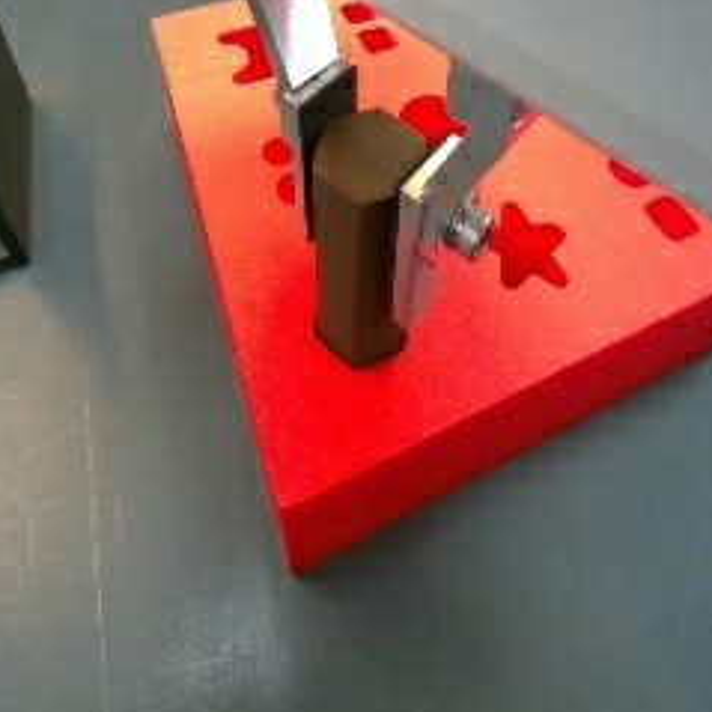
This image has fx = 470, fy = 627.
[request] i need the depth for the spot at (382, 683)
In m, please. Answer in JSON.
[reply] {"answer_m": 0.158}
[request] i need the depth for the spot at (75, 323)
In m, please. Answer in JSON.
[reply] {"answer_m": 0.215}
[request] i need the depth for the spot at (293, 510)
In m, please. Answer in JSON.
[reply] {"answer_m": 0.132}
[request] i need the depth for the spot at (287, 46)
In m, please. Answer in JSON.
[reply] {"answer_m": 0.120}
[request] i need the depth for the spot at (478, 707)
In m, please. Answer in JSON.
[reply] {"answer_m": 0.157}
